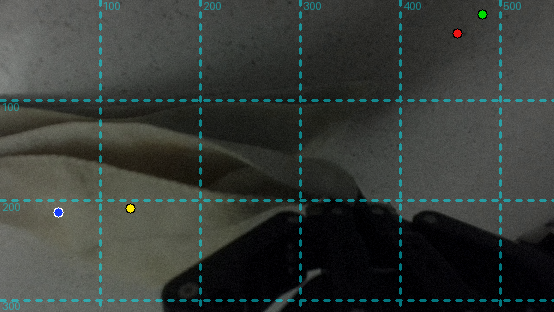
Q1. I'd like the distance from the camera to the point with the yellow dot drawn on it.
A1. 18.8 cm.

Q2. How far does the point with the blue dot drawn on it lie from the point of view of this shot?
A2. 19.0 cm.

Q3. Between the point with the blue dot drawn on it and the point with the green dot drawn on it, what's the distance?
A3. 28.5 cm.

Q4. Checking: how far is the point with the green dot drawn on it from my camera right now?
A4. 19.8 cm.

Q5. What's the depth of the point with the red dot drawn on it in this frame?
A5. 20.0 cm.

